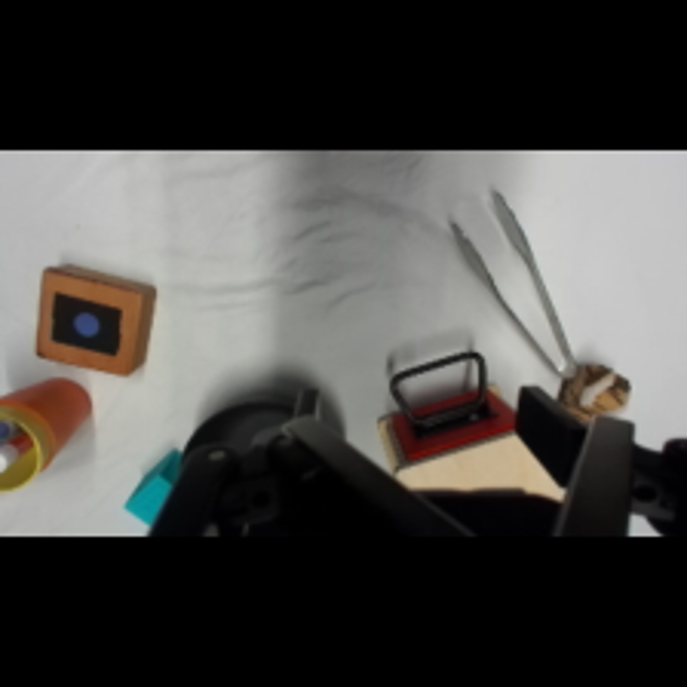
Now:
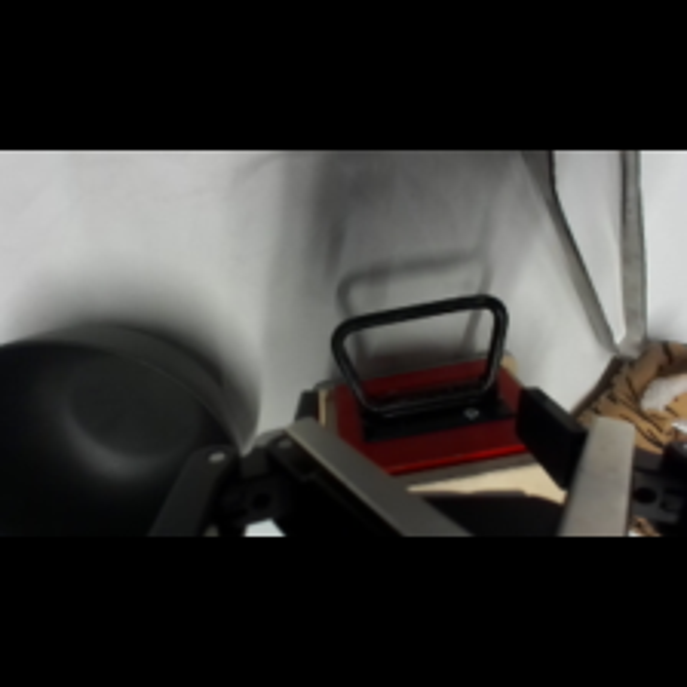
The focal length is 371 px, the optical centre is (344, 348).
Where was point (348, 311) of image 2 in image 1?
[394, 370]
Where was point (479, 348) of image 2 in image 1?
[473, 383]
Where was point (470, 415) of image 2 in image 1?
[473, 418]
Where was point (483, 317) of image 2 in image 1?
[472, 366]
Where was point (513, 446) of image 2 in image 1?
[498, 430]
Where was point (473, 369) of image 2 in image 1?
[474, 396]
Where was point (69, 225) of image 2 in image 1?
[246, 343]
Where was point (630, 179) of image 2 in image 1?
[538, 280]
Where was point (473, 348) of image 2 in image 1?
[470, 384]
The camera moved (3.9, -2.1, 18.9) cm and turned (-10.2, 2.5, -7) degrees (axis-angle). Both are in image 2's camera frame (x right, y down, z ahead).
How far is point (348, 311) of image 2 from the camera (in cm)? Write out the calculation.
In image 1: (394, 370)
Lens distortion: small
Corrected for the turn = (394, 370) rotated by (10.2, -2.5, 7) degrees = (379, 309)
Parallax in x = 379 − 348 = 31 px
Pixels from centre = 379 − 344 = 35 px
Depth = (focal length × move right − pixels from centre × move ahead) ÷ parallax = (371 × 3.9 − 35 × 18.9) ÷ 31 = (1446.9 − 661.5) ÷ 31 = 785.4 ÷ 31 = 25.3 cm
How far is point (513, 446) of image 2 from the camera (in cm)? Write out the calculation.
In image 1: (498, 430)
Lens distortion: small
Corrected for the turn = (498, 430) rotated by (10.2, -2.5, 7) degrees = (469, 378)
Parallax in y = 378 − 446 = -68 px
Pixels from centre = 378 − 348 = 30 px
Depth = (focal length × move down − pixels from centre × move ahead) ÷ parallax = (371 × (-2.1) − 30 × 18.9) ÷ (-68) = (-779.1 − 567) ÷ (-68) = -1346.1 ÷ (-68) = 19.8 cm
